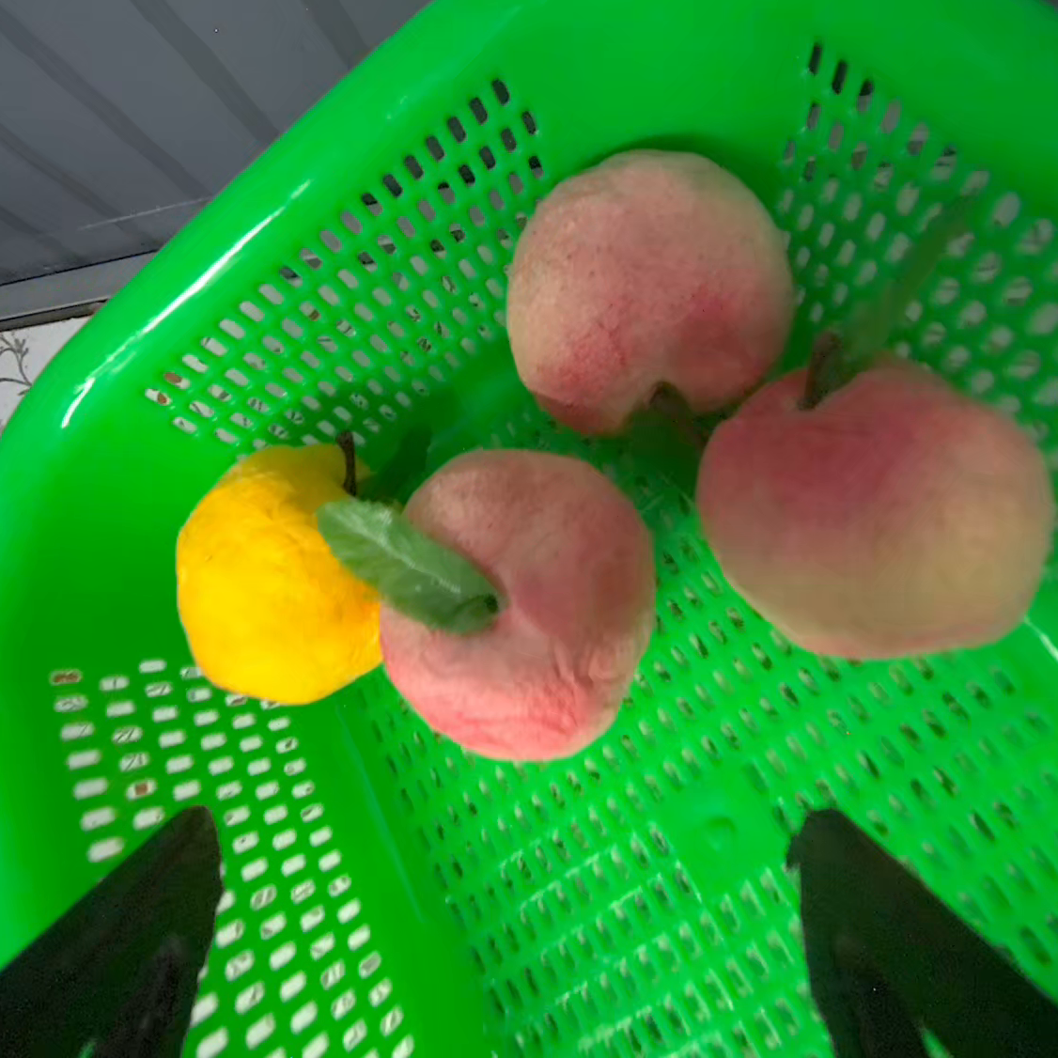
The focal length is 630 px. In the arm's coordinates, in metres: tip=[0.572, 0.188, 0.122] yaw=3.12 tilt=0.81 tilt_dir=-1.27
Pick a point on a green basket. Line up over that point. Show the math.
Green basket: pixel (53, 476)
Spot straight below the gripper: (624, 771)
Offset right in the image ≈ -0.126 m
Offset up in the image ≈ 0.067 m
Image right, in the arm's axes = (cos(yaw), sin(yaw)) = (cos(3.12), sin(3.12)) = (-1.000, 0.022)
Image up, in the arm's axes = (-sin(yaw), cos(yaw)) = (-0.022, -1.000)
Move = offset right · image right + offset up · image up = -0.126 · (-1.000, 0.022) + 0.067 · (-0.022, -1.000) = (0.125, -0.070) m
Target = tip + move = (0.572, 0.188) + (0.125, -0.070) = (0.697, 0.118) m
Length of the move = √(0.125² + (-0.070)²) = 0.143 m
Already lined up (within 0.02 m)? 0.143 ≥ 0.02, so no
